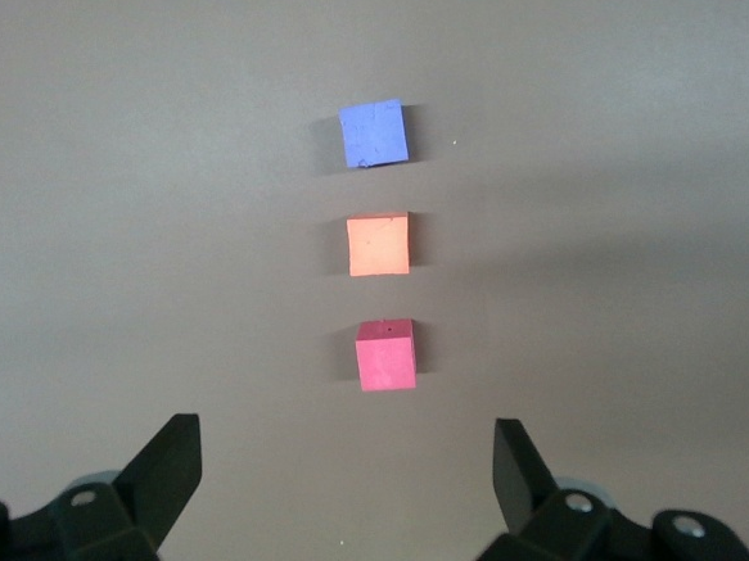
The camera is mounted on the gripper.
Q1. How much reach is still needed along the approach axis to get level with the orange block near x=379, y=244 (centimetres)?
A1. 35.4 cm more.

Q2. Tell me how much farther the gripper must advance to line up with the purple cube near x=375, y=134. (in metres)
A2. Estimated 0.339 m.

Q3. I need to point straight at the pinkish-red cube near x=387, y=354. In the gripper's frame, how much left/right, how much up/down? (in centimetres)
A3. The gripper should go 1.8 cm to the right and 7.4 cm down.

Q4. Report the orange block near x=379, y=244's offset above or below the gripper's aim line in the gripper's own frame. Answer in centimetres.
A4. In the end effector's frame, the vertical correction needed to align with the orange block near x=379, y=244 is 4.6 cm up.

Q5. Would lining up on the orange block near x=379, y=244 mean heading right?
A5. Yes.

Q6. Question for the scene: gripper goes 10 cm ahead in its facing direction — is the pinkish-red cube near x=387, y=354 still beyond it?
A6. Yes.

